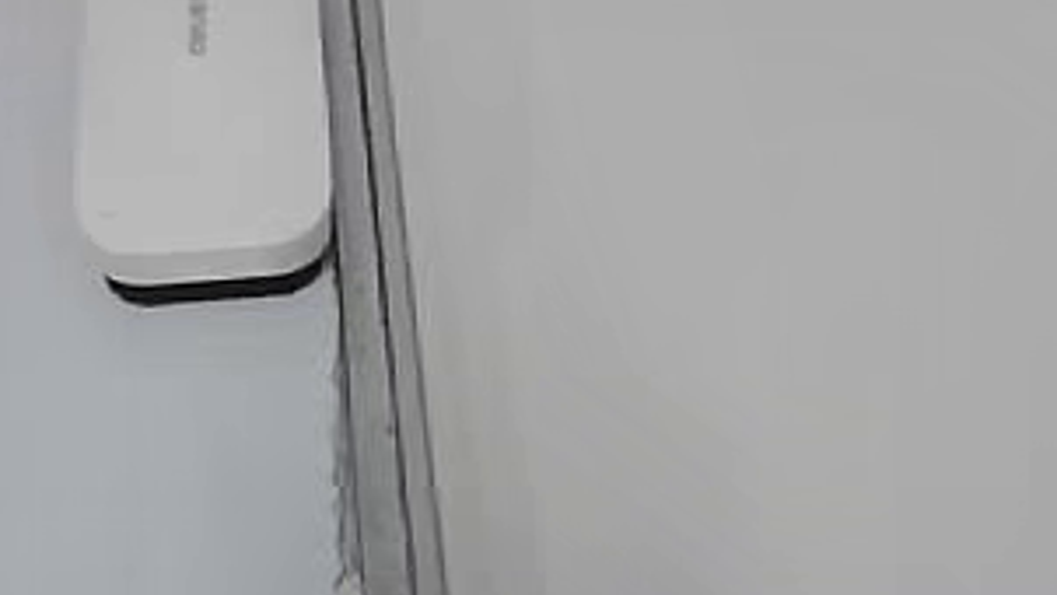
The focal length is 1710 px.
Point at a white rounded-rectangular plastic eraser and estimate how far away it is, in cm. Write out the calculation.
Position in the image: (201, 176)
Opposite edges: (80, 99), (322, 88)
Apparent span = sqrt((322 - 80)^2 + (99 - 88)^2) = 242 px
Physical span ≈ 6.2 cm
Distance from the camera = focal length * physical span / apparent span = 1710 * 6.2 / 242 = 43.8 cm
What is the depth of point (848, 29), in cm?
47.7
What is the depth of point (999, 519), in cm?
38.4
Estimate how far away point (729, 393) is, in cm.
41.0
